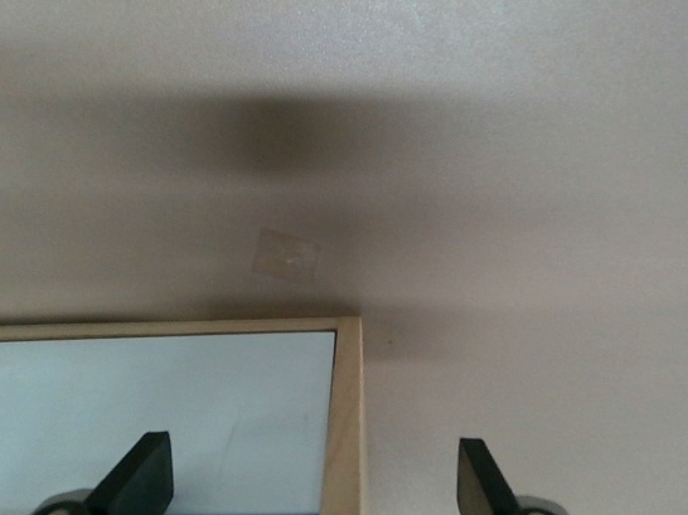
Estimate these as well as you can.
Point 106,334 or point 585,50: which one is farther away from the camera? point 106,334
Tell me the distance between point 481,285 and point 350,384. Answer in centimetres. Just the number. 8.3
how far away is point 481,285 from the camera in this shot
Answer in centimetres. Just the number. 23.0
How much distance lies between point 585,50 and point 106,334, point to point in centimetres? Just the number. 24.1
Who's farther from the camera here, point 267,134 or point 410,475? point 410,475
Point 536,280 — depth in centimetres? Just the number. 22.8
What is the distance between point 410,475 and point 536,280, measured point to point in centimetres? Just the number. 13.4
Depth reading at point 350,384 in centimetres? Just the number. 18.9
